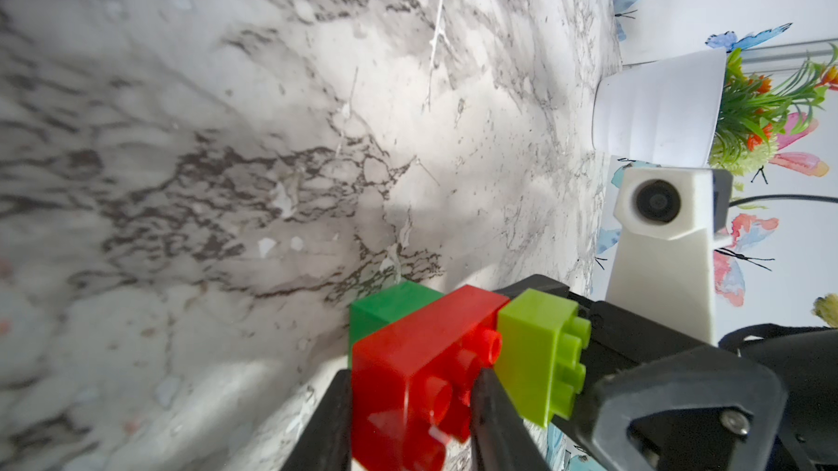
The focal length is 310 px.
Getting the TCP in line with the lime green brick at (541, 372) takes 3.8 centimetres right and 0.8 centimetres up.
